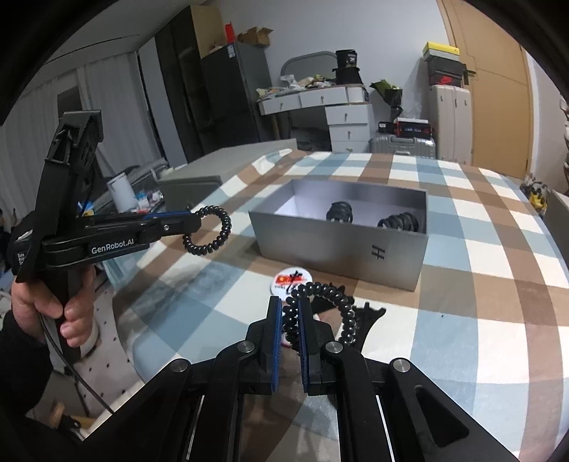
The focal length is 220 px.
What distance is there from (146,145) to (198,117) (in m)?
1.203

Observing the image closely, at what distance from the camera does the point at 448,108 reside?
98.6cm

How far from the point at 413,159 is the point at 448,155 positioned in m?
1.176

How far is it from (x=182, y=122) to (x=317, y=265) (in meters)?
2.903

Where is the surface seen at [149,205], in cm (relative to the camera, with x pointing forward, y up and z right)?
(88.1, 19.8, -67.3)

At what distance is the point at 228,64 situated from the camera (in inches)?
57.44

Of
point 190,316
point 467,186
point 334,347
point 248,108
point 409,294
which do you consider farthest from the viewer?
point 248,108

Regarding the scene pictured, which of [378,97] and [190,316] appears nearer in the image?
[190,316]

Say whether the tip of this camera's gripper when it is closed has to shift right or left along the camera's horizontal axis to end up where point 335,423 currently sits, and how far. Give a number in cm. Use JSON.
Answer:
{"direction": "right", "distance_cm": 2.9}

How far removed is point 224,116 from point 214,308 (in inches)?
88.33

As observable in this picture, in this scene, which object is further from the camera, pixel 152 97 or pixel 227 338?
pixel 152 97

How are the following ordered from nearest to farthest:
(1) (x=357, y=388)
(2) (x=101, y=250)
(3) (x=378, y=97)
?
(1) (x=357, y=388) < (2) (x=101, y=250) < (3) (x=378, y=97)

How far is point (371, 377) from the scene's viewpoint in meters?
0.066

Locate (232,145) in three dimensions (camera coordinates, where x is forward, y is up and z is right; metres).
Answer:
(2.078, 1.071, -0.604)

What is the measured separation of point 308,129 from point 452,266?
2.052 metres

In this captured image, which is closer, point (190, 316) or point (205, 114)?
point (190, 316)

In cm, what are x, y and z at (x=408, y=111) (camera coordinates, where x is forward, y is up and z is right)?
(132.2, 108.4, 95.1)

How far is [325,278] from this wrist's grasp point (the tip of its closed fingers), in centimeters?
10.0

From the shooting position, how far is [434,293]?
0.174m

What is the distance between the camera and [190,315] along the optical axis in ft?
0.698

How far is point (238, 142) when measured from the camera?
79.62 inches

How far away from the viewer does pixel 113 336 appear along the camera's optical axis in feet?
2.380

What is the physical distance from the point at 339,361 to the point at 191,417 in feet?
0.191

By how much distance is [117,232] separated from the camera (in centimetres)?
10.9

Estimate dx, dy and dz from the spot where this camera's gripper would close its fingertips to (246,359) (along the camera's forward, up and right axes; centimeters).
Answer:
(-5.6, -0.5, -1.7)

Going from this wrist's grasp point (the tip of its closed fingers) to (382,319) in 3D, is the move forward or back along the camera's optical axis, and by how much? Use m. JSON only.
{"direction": "forward", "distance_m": 0.040}

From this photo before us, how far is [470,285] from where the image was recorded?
16.5cm
